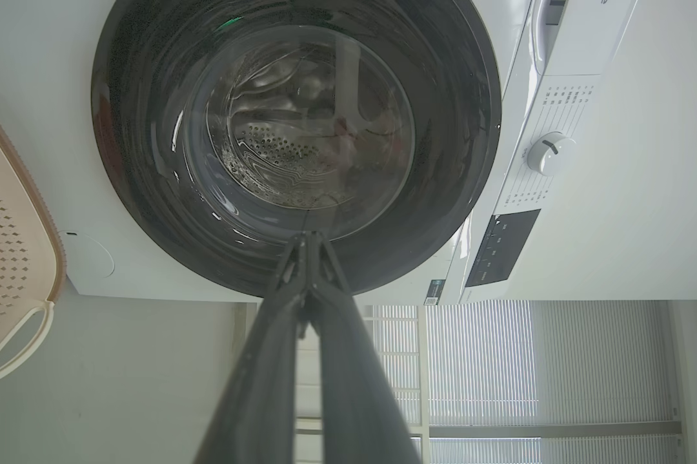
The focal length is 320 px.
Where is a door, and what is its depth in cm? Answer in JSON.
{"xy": [161, 212], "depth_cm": 45.3}
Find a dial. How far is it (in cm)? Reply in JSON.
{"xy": [548, 153], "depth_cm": 41.9}
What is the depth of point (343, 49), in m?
0.38
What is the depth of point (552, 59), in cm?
36.6
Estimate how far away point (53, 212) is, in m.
0.51
